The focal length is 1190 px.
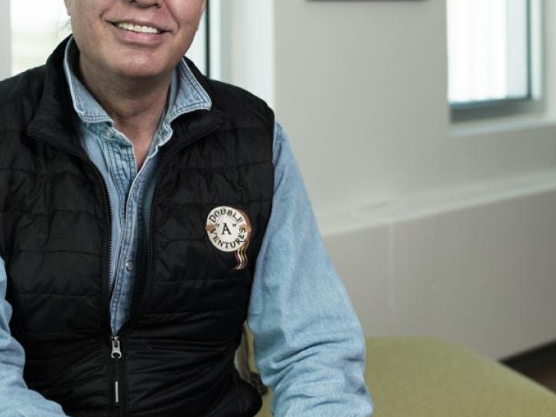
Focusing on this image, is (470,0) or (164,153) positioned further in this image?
(470,0)

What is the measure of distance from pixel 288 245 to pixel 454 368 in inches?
36.6

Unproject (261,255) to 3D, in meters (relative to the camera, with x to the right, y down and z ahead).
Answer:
(-0.02, 0.07, 1.76)

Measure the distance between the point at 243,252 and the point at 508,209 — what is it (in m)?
2.14

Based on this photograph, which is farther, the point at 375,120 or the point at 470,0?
the point at 470,0

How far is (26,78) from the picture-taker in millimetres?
1696

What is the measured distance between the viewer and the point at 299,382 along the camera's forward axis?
5.50 feet

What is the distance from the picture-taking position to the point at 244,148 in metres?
1.75

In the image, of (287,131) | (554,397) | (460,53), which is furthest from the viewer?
(460,53)

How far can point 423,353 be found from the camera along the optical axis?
2.66 meters

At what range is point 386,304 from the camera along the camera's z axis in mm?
3279

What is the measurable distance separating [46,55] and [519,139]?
1.87m

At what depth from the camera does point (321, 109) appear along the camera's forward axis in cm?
325

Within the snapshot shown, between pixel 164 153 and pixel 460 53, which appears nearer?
pixel 164 153

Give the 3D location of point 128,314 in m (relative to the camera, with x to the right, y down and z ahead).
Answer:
(-0.21, 0.15, 1.65)

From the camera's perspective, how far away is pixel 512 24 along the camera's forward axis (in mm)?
4337

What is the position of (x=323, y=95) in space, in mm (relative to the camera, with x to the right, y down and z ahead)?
(126, -310, 3247)

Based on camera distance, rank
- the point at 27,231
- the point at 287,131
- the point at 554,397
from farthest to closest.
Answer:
the point at 287,131
the point at 554,397
the point at 27,231

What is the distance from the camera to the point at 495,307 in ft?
12.1

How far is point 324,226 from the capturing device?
3142 mm

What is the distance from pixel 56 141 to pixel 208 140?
9.7 inches

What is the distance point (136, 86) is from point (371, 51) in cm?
182

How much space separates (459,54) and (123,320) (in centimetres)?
262
